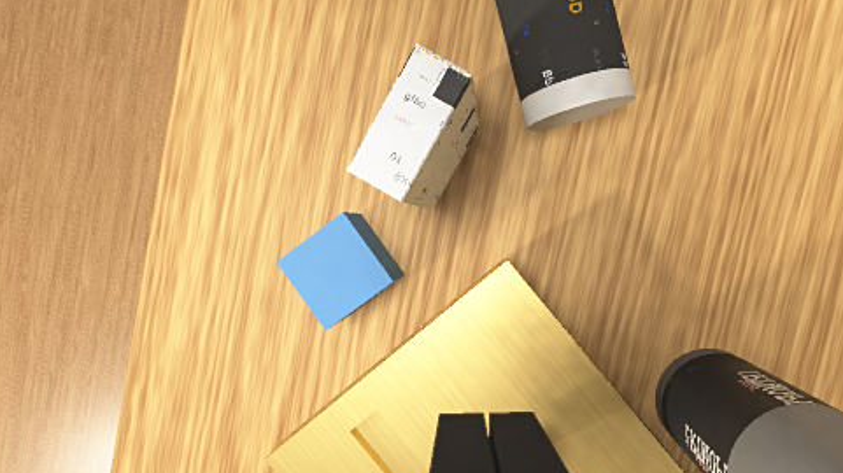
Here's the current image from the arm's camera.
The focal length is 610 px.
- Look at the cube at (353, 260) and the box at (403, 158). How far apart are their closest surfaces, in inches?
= 1.1
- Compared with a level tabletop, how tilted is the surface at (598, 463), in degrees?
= 0
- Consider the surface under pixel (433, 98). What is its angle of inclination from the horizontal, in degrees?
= 0
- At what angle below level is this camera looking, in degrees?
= 83
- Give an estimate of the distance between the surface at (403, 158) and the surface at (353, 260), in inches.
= 4.3
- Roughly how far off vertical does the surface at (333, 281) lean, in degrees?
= 90
